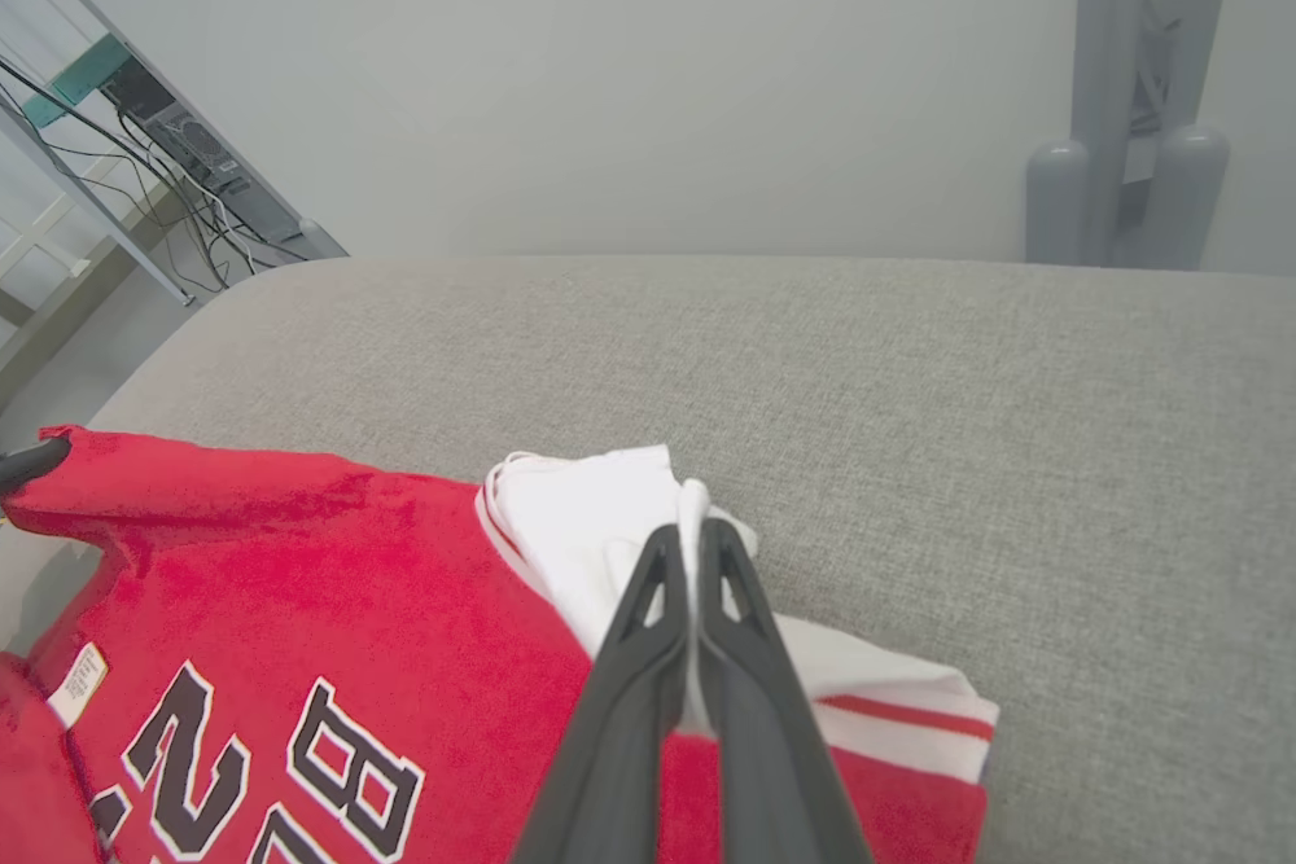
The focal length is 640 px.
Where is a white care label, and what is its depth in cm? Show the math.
Position in the image: (66, 701)
Edges: (58, 715), (100, 653)
Size in pixels = sqrt((100 - 58)^2 + (715 - 653)^2) = 75 px
True size ≈ 3.0 cm
Depth = focal length * true size / size in pixels = 640 * 3.0 / 75 = 25.6 cm
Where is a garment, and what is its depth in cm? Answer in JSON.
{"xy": [274, 723], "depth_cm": 21.8}
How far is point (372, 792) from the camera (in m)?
0.190
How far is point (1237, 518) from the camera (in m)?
0.150
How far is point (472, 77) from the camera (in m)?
0.581
